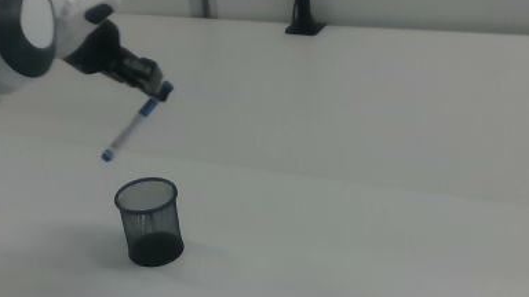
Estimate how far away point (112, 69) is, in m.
1.055
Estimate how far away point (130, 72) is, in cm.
105.6
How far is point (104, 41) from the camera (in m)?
1.008
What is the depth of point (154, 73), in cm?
105.5
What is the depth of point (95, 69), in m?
1.028
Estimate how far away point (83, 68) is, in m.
1.026
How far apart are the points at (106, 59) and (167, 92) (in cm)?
12.8
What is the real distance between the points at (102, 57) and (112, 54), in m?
0.013
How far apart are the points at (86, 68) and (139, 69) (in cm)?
6.6
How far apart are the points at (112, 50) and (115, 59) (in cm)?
1.4
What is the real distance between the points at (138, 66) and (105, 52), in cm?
4.6
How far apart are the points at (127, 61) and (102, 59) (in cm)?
3.6
